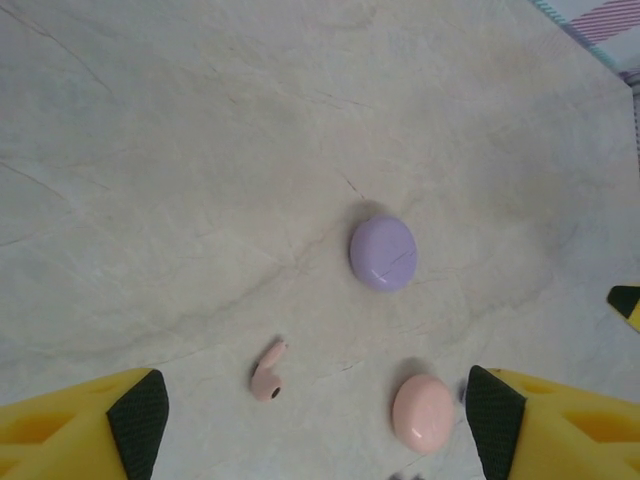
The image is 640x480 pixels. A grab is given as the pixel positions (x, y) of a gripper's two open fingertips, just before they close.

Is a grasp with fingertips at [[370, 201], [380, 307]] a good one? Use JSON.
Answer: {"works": true}

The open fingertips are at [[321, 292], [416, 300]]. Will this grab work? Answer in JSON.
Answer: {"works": false, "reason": "slips"}

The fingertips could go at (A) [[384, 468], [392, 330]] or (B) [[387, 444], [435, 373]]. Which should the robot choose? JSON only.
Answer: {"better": "B", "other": "slips"}

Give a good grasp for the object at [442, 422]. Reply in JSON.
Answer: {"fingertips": [[403, 466], [426, 358]]}

